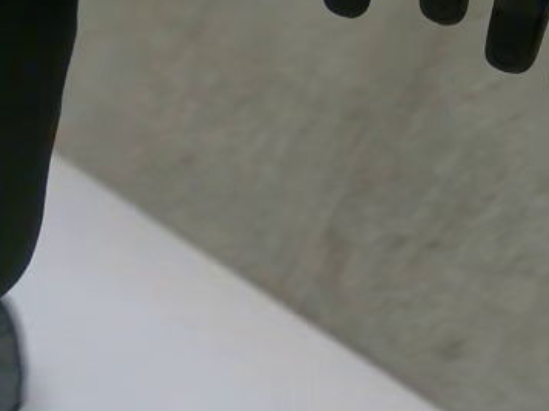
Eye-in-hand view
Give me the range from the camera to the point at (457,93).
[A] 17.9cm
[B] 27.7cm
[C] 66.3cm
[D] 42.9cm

[C] 66.3cm

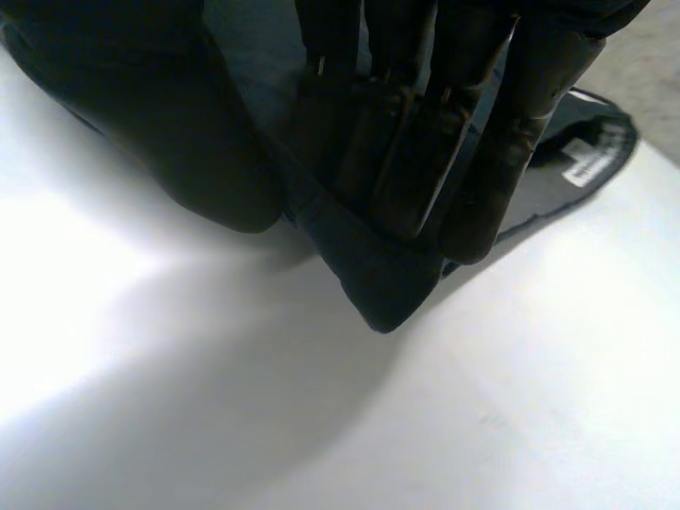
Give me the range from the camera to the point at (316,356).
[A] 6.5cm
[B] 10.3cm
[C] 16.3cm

[C] 16.3cm

